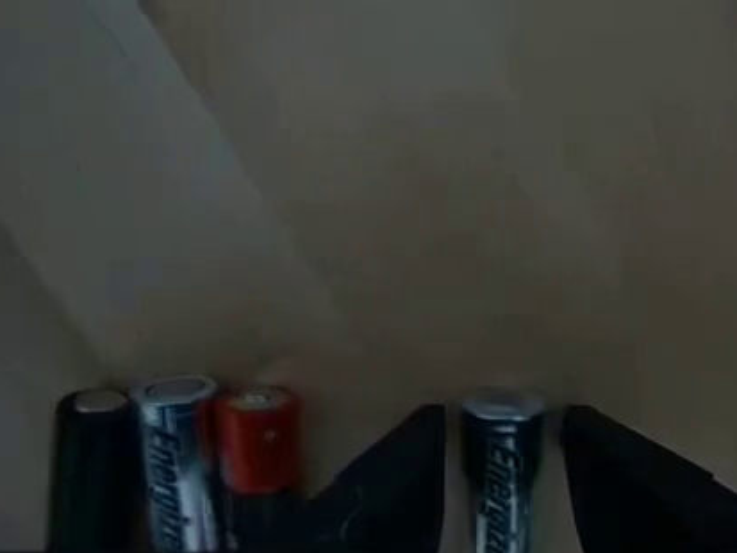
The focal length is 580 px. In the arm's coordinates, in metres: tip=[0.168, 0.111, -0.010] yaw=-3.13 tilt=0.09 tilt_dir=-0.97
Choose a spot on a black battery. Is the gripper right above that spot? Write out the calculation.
Black battery: pixel (97, 461)
Spot straight below the gripper: (508, 421)
Error right in the picture: about -0.071 m
Error up in the picture: about -0.002 m
Picture right, in the arm's axes = (cos(yaw), sin(yaw)) = (cos(-3.13), sin(-3.13)) = (-1.000, -0.012)
Picture up, in the arm's axes = (-sin(yaw), cos(yaw)) = (0.012, -1.000)
Move = error right * picture right + error up * picture up = -0.071 * (-1.000, -0.012) + (-0.002) * (0.012, -1.000) = (0.071, 0.003) m
New position = tip + move = (0.168, 0.111) + (0.071, 0.003) = (0.239, 0.114) m
Length of the move = sqrt(0.071^2 + 0.003^2) = 0.071 m
Lined up (within 0.02 m)? 0.071 >= 0.02, so no
